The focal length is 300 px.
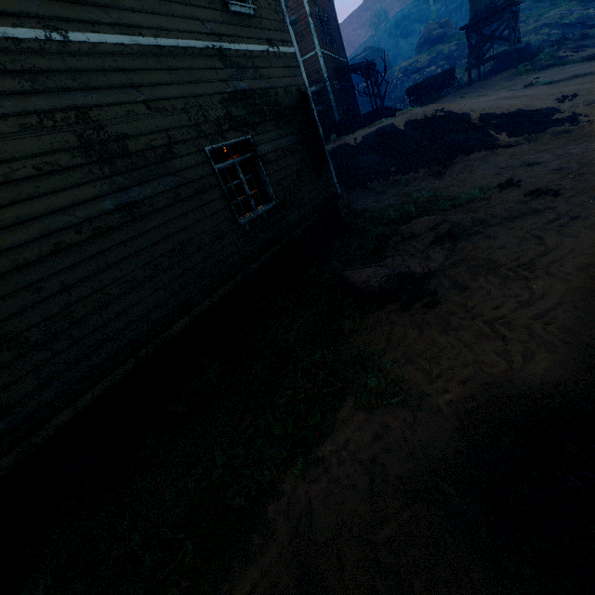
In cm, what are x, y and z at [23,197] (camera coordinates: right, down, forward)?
(-320, -117, 348)

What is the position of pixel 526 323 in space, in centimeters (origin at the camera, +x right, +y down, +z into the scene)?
(274, 32, 356)

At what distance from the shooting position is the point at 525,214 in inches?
239

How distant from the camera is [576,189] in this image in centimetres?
619

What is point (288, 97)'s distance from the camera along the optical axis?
303 inches

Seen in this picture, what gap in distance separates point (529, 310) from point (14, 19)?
708 cm

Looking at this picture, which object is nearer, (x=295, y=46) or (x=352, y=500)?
(x=352, y=500)

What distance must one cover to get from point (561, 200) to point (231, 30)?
7605mm

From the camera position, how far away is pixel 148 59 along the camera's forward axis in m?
4.76

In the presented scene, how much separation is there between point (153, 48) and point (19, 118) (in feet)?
8.29

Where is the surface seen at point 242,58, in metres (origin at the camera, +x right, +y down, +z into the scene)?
(-1.20, -5.18, 6.43)

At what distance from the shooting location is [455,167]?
1141 cm

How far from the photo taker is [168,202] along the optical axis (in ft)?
16.2

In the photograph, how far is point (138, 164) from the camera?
179 inches

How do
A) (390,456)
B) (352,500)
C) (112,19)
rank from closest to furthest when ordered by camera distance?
1. (352,500)
2. (390,456)
3. (112,19)

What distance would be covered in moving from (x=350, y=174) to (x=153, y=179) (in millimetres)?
11729

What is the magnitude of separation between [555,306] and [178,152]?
5997mm

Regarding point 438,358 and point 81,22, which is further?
point 81,22

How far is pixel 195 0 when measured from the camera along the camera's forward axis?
552 centimetres

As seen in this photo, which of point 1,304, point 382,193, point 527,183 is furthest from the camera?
point 382,193

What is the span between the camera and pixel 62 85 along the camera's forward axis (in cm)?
383

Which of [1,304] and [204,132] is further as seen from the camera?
[204,132]

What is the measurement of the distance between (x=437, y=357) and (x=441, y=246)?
125 inches
